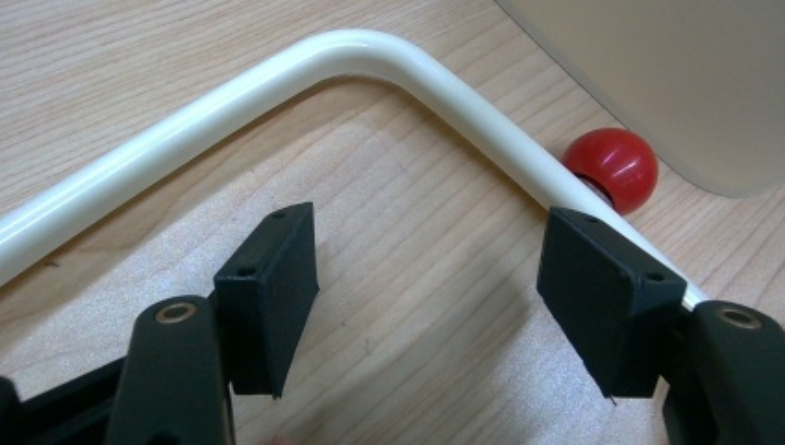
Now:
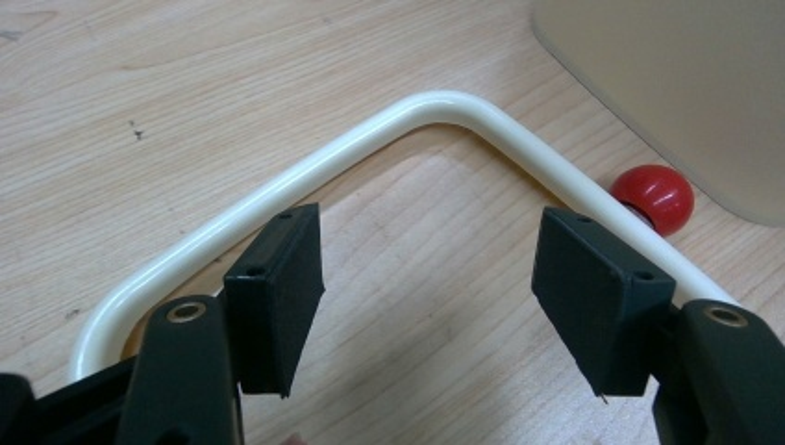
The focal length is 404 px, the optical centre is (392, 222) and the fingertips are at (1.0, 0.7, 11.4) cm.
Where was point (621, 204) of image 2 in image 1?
[575, 177]
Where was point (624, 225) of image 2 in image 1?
[579, 202]
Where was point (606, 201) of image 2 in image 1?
[557, 173]
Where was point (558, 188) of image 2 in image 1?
[500, 157]
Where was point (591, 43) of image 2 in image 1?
out of view
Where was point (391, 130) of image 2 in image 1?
[292, 81]
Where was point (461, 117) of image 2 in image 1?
[384, 67]
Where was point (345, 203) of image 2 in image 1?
[236, 181]
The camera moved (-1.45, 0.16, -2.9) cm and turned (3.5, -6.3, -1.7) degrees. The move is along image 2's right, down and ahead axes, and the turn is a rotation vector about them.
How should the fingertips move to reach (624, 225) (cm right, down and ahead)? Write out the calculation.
In image 1: (579, 202)
Lens distortion: small, but there's too little parallax to triangulate reliably
Estimated depth ≈ 12.5 cm
Right of the camera = (x - centre x) × depth / focal length = (624 - 392) × 12.5 / 404 = 7.2 cm
Down from the camera = (y - centre y) × depth / focal length = (225 - 222) × 12.5 / 404 = 0.1 cm
From the fingertips = (right, down, depth) - fingertips = (7.2, 0.1, 12.5) - (1.0, 0.7, 11.4) = (6.2, -0.6, 1.1) cm
Between the fingers? no
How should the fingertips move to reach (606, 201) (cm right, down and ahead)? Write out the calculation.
In image 1: (557, 173)
Lens distortion: small
Corrected for the turn = (557, 173) rotated by (-3.5, 6.3, 1.7) degrees = (612, 202)
Shift in x = 612 - 606 = 6 px, too small to triangulate
Estimated depth ≈ 12.7 cm
Right of the camera = (x - centre x) × depth / focal length = (606 - 392) × 12.7 / 404 = 6.7 cm
Down from the camera = (y - centre y) × depth / focal length = (201 - 222) × 12.7 / 404 = -0.7 cm
From the fingertips = (right, down, depth) - fingertips = (6.7, -0.7, 12.7) - (1.0, 0.7, 11.4) = (5.7, -1.4, 1.3) cm
Between the fingers? no
